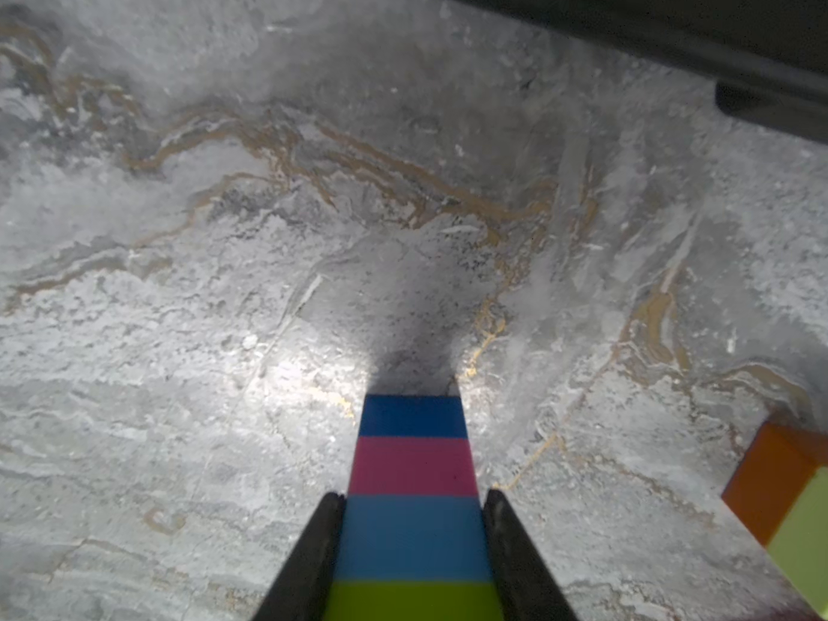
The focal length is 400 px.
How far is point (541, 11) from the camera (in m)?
0.083
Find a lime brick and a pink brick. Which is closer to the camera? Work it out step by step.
Lime brick: at (416, 617), depth ≈ 6.5 cm
Pink brick: at (420, 465), depth ≈ 9.4 cm
Compare the depths: 6.5 < 9.4
Closer to the camera: lime brick
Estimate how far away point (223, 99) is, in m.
0.092
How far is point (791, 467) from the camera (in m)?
0.119
